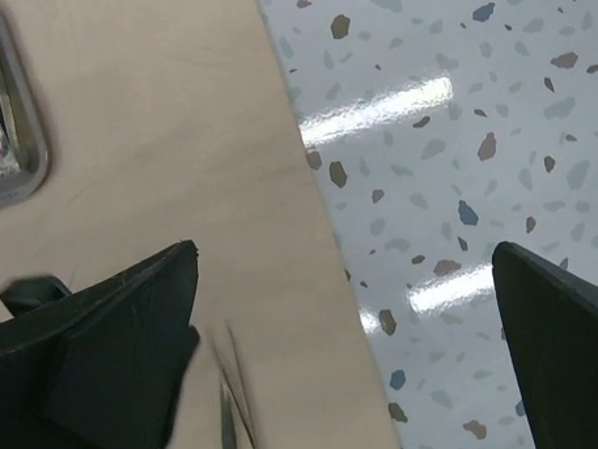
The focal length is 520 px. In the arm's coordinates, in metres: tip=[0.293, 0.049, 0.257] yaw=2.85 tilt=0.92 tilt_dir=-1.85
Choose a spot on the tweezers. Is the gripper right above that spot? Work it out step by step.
Tweezers: pixel (227, 394)
Going straight down, the gripper lands at: (354, 231)
Offset right in the picture ≈ -0.097 m
Offset up in the picture ≈ -0.124 m
Picture right, in the arm's axes = (cos(yaw), sin(yaw)) = (cos(2.85), sin(2.85)) = (-0.958, 0.287)
Picture up, in the arm's axes = (-sin(yaw), cos(yaw)) = (-0.287, -0.958)
Move = offset right × picture right + offset up × picture up = -0.097 × (-0.958, 0.287) + (-0.124) × (-0.287, -0.958) = (0.129, 0.091) m
New position = tip + move = (0.293, 0.049) + (0.129, 0.091) = (0.422, 0.140) m
Length of the move = √(0.129² + 0.091²) = 0.158 m
Lined up (within 0.02 m)? 0.158 ≥ 0.02, so no
